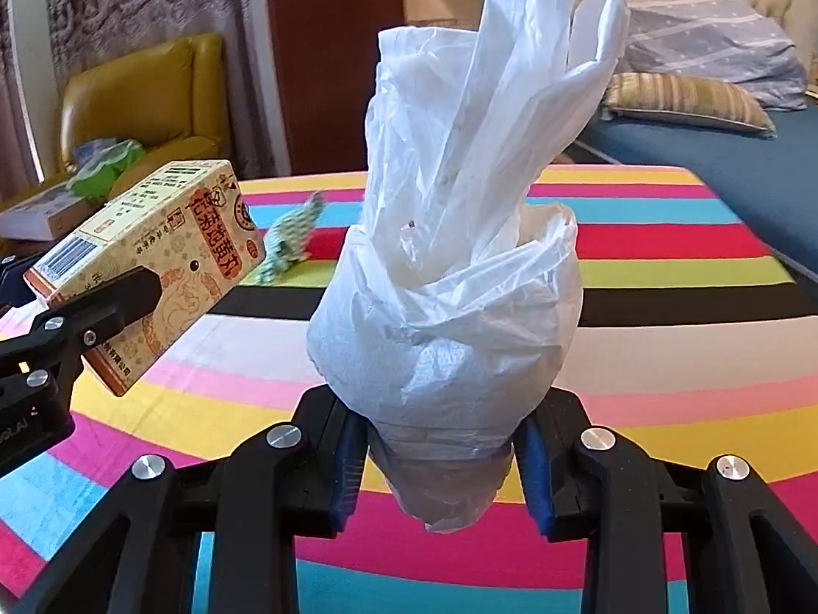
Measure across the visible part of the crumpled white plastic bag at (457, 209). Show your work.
Actual size ~ 4.4 cm
Endpoints: (366, 187), (575, 238)
Size in pixels = sqrt((575 - 366)**2 + (238 - 187)**2) = 215 px
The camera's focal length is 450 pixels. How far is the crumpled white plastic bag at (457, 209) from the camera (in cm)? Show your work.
Depth = focal length * actual size / size in pixels = 450 * 4.4 / 215 = 9.2 cm
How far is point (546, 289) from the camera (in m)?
0.080
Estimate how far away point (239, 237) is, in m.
0.171
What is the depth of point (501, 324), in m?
0.079
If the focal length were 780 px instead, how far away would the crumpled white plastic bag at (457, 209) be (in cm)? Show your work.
Depth = focal length * actual size / size in pixels = 780 * 4.4 / 215 = 16.0 cm
